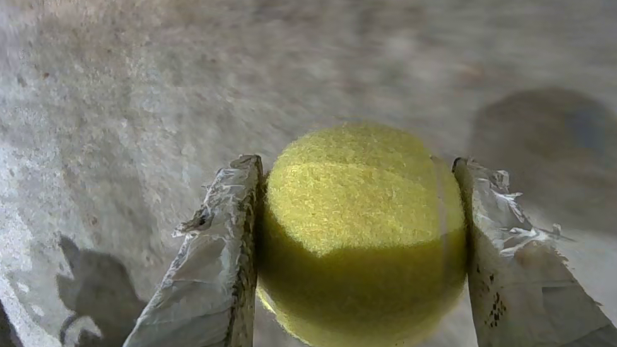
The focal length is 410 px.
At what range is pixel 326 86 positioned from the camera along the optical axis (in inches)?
9.65

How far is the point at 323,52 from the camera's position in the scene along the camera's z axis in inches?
9.40

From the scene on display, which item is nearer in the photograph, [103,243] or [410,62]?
[410,62]

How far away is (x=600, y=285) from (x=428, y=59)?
6.23 inches

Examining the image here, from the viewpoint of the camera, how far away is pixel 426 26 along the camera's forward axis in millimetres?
210

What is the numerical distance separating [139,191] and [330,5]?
225 mm

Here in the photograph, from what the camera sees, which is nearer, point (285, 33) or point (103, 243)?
point (285, 33)

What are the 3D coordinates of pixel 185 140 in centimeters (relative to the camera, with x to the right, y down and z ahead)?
(-9.1, -2.4, 30.8)

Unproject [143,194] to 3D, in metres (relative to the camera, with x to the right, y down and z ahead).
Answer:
(-0.140, 0.018, 0.349)

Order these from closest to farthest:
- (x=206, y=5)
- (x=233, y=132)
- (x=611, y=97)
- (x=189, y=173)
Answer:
(x=611, y=97) < (x=206, y=5) < (x=233, y=132) < (x=189, y=173)

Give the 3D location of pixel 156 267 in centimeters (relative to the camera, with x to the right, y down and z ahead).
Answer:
(-14.1, 8.8, 38.0)

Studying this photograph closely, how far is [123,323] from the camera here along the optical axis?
1.456 ft

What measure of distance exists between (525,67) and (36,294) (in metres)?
0.572

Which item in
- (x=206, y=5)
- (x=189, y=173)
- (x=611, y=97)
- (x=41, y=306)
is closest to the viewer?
(x=611, y=97)

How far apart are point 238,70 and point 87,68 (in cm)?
13.8

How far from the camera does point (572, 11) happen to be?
0.596ft

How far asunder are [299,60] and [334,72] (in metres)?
0.023

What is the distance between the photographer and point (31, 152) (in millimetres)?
394

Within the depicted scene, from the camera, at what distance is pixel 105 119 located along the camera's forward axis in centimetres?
33.5

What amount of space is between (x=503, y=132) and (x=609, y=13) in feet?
0.220

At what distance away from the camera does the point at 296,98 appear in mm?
257

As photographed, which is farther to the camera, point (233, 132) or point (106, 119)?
point (106, 119)

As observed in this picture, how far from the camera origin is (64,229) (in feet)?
1.377
